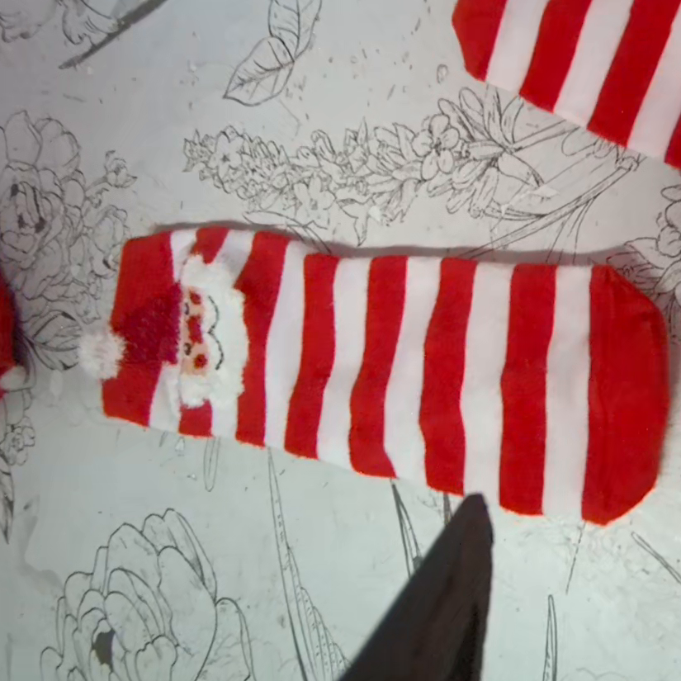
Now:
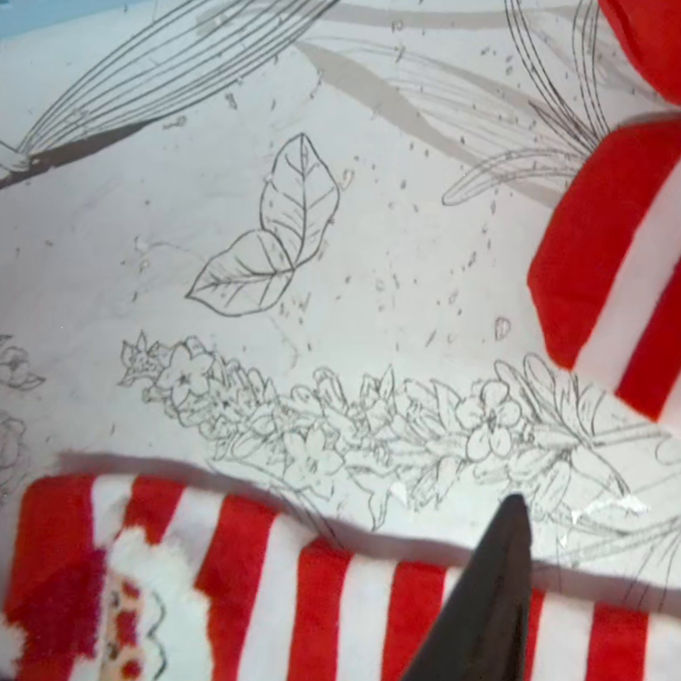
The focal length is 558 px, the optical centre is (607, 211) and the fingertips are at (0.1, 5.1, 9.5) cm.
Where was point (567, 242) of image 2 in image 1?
out of view
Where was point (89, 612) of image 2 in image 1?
[172, 331]
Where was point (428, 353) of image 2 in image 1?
[390, 103]
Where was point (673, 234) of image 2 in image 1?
out of view
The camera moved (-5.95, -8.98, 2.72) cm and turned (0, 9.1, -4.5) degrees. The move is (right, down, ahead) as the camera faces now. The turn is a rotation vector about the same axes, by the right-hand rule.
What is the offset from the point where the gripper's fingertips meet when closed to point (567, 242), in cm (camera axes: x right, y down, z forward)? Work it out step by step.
Match in image 1: out of view, so can't triangulate
Estimated depth ≈ 16.3 cm
Right of the camera = (x - centre x) · depth / focal length = (567 - 607) · 16.3 / 558 = -1.2 cm
Down from the camera = (y - centre y) · depth / focal length = (242 - 211) · 16.3 / 558 = 0.9 cm
Offset = (right, down, depth) - fingertips = (-1.2, 0.9, 16.3) - (0.1, 5.1, 9.5) = (-1.3, -4.2, 6.8) cm
Would the fingertips close on that exact spot? no
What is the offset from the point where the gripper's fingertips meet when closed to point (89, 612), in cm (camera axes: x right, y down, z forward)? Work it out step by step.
Match in image 1: (172, 331)
Lens distortion: small
With the camera's turn undone = (172, 331) rotated by (0, -9.1, 4.5) degrees = (-2, 306)
Disparity in y = 306 - 612 = -306 px
Pixels from centre = 306 - 211 = 95 px
Depth = (focal length · move down - pixels from centre · move ahead) / disparity = (558 · (-8.98) - 95 · 2.72) / (-306) = (-5010.84 - 258.4) / (-306) = -5269.24 / (-306) = 17.2 cm
Right of the camera ≈ -16.0 cm
Down from the camera ≈ 11.6 cm
Offset = (right, down, depth) - fingertips = (-16.0, 11.6, 17.2) - (0.1, 5.1, 9.5) = (-16.1, 6.5, 7.7) cm
Would the fingertips close on that exact spot? no
